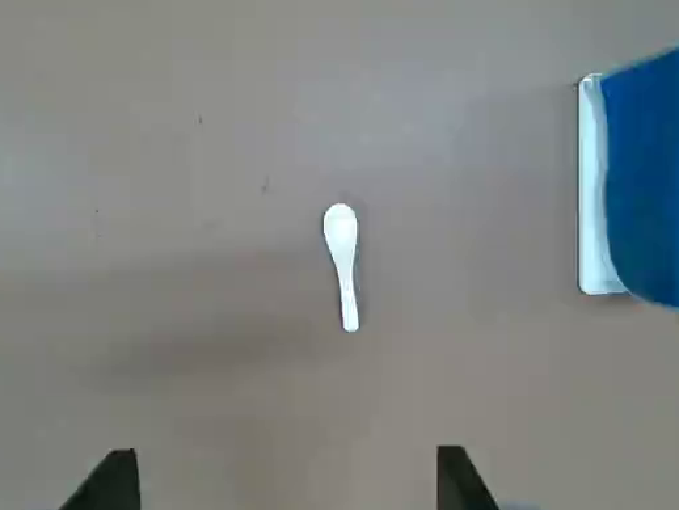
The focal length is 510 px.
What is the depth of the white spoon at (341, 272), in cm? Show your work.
Real size ≈ 14.1 cm
Edge pixels: (340, 203), (342, 325)
Size in the image = √((342 - 340)² + (325 - 203)²) = 122 px
Depth = focal length × real size / size in the image = 510 × 14.1 / 122 = 58.9 cm
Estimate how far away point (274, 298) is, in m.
0.59
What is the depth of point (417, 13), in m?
0.53
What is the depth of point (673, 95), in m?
0.44
